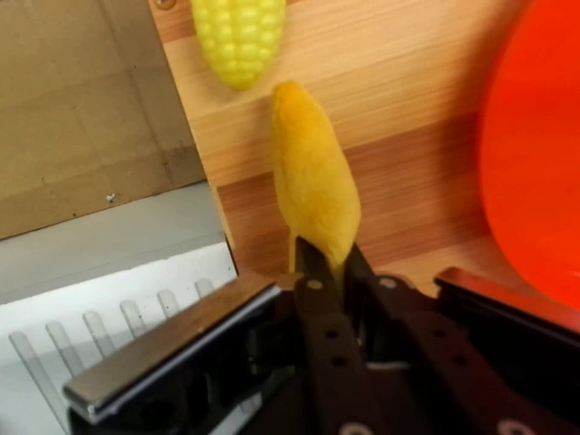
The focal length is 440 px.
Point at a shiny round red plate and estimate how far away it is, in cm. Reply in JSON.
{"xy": [560, 148], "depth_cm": 19.0}
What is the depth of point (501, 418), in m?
0.07
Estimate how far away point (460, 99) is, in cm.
18.4
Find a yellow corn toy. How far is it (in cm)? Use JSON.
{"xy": [238, 25], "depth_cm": 14.3}
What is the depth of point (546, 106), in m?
0.18
